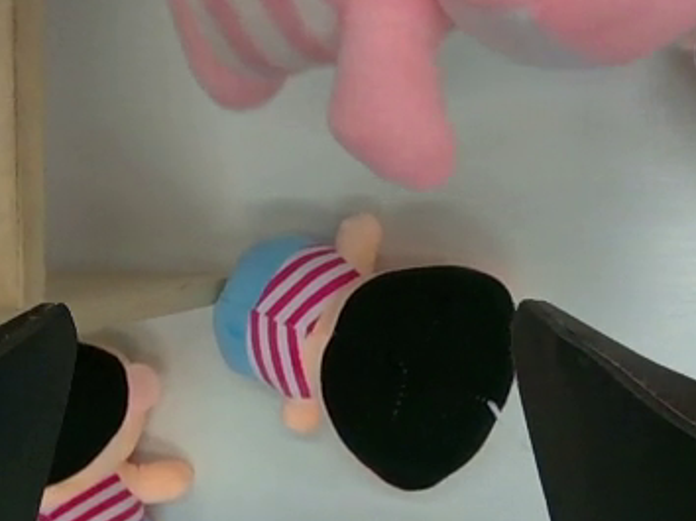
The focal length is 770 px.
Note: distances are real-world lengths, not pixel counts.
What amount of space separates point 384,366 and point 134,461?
0.24 meters

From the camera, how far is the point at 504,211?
0.45m

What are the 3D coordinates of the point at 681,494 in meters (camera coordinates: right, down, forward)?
(0.037, 0.026, 0.089)

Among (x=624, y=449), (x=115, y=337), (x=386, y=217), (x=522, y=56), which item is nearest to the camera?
(x=624, y=449)

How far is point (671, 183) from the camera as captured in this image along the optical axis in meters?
0.42

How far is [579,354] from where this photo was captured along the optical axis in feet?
0.39

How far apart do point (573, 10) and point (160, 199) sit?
399 mm

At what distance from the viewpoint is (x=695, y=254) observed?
1.364 feet

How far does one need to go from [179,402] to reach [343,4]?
386mm

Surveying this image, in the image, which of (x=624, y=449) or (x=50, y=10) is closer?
(x=624, y=449)

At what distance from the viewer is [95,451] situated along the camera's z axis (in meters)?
0.47

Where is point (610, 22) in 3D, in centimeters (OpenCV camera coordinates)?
(5.3, -4.8, 15.6)

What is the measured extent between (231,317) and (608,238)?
21.1 cm

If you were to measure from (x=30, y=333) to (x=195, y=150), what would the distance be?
0.39 meters

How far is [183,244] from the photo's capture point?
0.51 metres

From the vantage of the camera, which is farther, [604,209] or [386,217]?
[386,217]

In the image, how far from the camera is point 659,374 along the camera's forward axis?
107 mm

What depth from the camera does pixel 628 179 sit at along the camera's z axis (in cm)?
42.3

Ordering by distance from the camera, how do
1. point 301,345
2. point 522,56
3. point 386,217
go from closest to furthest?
1. point 522,56
2. point 301,345
3. point 386,217

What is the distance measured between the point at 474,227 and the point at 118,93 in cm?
26.1

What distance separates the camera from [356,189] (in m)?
0.47

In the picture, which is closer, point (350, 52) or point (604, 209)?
point (350, 52)

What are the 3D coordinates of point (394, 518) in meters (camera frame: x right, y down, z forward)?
(0.027, 0.155, 0.475)
